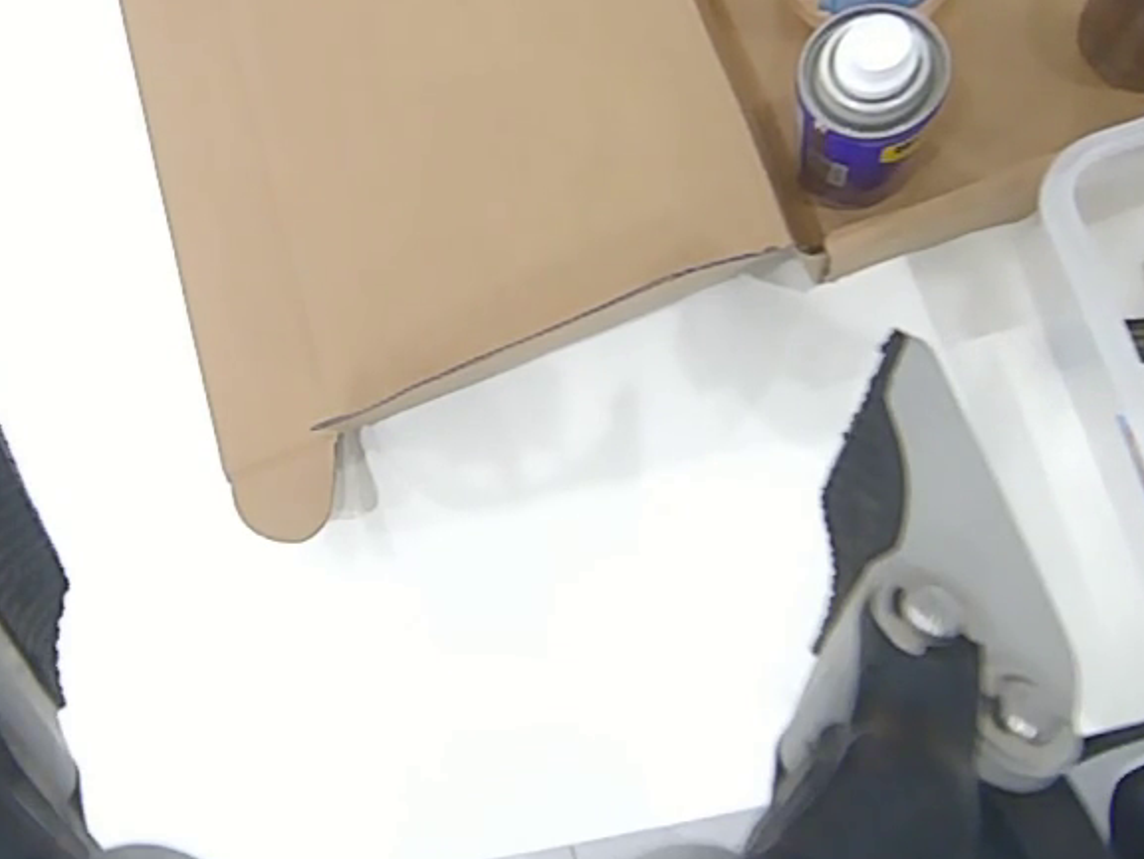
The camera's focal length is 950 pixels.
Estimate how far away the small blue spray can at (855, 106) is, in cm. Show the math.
Physical span ≈ 4.3 cm
Edges: (798, 106), (944, 106)
Apparent span = 944 − 798 = 146 px
Depth = focal length × physical span ÷ apparent span = 950 × 4.3 ÷ 146 = 28.0 cm
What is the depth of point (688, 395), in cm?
38.7
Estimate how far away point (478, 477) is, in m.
0.412
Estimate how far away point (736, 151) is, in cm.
33.1
